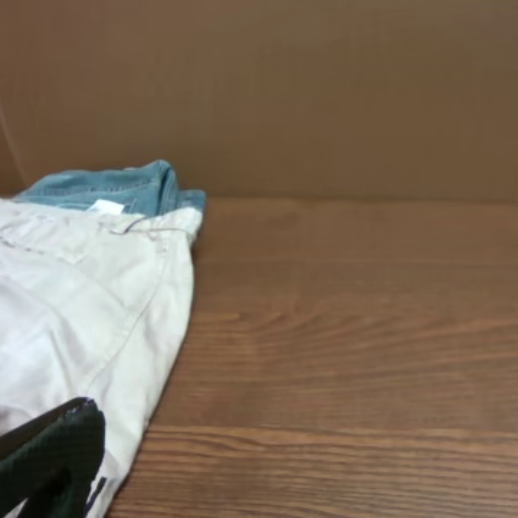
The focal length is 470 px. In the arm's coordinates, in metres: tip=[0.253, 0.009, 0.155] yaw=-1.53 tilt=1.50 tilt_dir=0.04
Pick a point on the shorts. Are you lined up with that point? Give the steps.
Shorts: at (3, 324)
Where the gripper would land if it went straight down: below the image
Offset right in the image ≈ -0.234 m
Offset up in the image ≈ 0.202 m
Image right, in the arm's axes = (cos(yaw), sin(yaw)) = (cos(-1.53), sin(-1.53)) = (0.041, -0.999)
Image up, in the arm's axes = (-sin(yaw), cos(yaw)) = (0.999, 0.041)
Move = offset right × image right + offset up × image up = -0.234 × (0.041, -0.999) + 0.202 × (0.999, 0.041) = (0.192, 0.242) m
New position = tip + move = (0.253, 0.009) + (0.192, 0.242) = (0.445, 0.251) m
Length of the move = √(0.192² + 0.242²) = 0.309 m
Lined up (within 0.02 m)? 0.309 ≥ 0.02, so no
